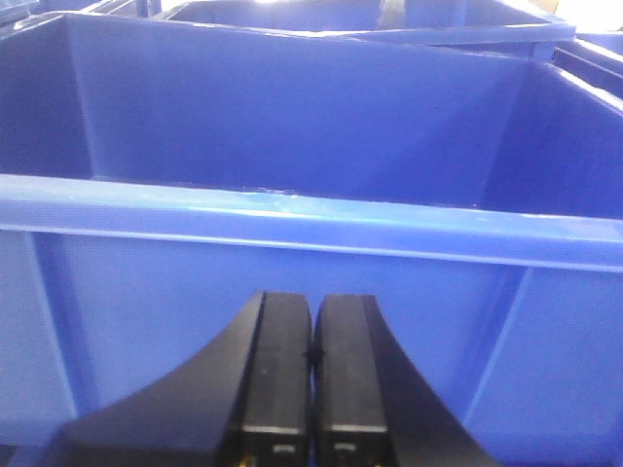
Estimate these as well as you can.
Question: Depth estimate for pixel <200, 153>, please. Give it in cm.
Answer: around 50 cm

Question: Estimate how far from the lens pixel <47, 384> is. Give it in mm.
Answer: around 234 mm

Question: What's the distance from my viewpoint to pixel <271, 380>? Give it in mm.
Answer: around 85 mm

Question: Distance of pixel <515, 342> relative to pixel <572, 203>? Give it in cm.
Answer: around 25 cm

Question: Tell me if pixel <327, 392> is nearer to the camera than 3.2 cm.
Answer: no

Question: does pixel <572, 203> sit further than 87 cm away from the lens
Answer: no

